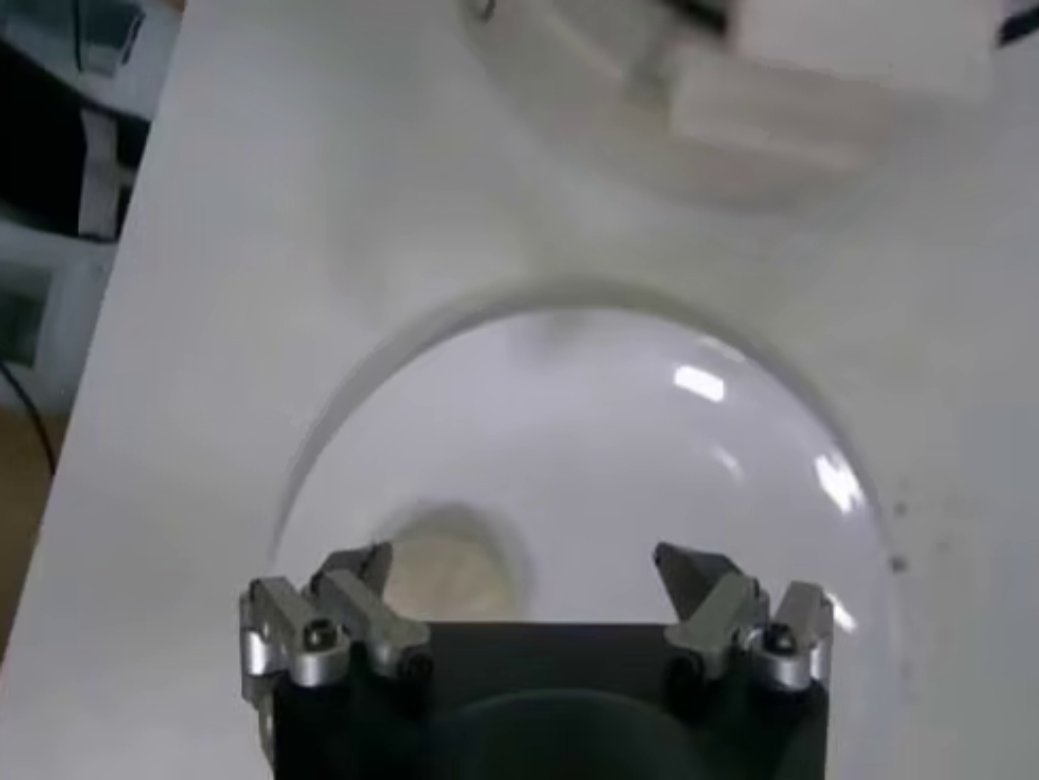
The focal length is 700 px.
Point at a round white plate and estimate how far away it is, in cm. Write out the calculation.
Pixel: (586, 427)
Opposite edges: (361, 405), (896, 601)
Size in the image = sqrt((896 - 361)^2 + (601 - 405)^2) = 570 px
Physical size ≈ 30.1 cm
Distance from the camera = focal length * physical size / size in the image = 700 * 30.1 / 570 = 37.0 cm
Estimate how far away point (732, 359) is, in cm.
36.5
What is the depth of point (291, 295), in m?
0.37
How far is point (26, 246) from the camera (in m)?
0.83
